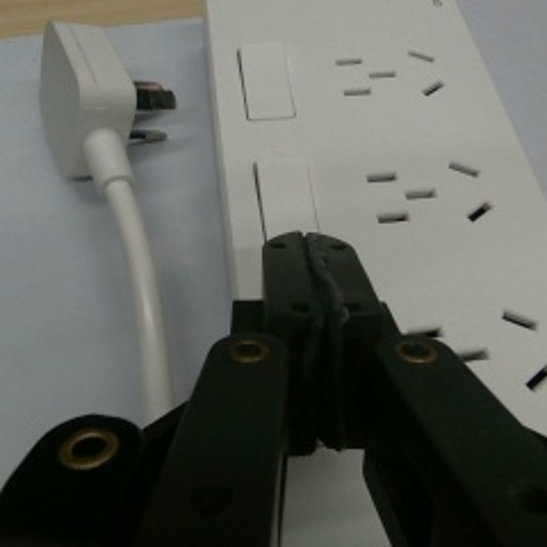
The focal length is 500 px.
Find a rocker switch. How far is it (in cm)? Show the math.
Position in the image: (286, 197)
Opposite edges: (260, 199), (310, 192)
Apparent span = √((310 - 260)² + (199 - 192)²) = 50 px
Actual span ≈ 1.3 cm
Depth = focal length · actual span / apparent span = 500 · 1.3 / 50 = 13.0 cm
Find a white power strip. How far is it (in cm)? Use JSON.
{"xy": [427, 172], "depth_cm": 13.3}
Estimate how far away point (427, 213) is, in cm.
12.7
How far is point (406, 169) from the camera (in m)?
0.133
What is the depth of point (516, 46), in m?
0.191
